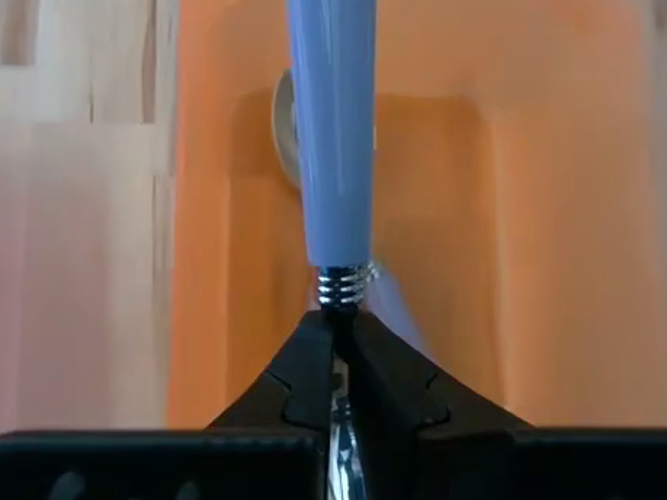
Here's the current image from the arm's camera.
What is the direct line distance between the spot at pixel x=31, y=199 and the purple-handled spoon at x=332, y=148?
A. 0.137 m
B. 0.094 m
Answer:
A
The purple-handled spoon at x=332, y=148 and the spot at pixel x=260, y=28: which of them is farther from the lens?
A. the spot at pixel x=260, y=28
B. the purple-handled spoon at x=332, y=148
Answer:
A
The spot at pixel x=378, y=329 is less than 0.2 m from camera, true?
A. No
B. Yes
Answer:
B
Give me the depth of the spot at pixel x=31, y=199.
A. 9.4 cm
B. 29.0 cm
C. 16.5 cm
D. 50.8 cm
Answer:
C
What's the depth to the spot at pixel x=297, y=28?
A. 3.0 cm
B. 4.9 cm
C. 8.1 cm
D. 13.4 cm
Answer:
C
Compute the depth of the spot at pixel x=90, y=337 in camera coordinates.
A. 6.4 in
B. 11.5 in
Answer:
A
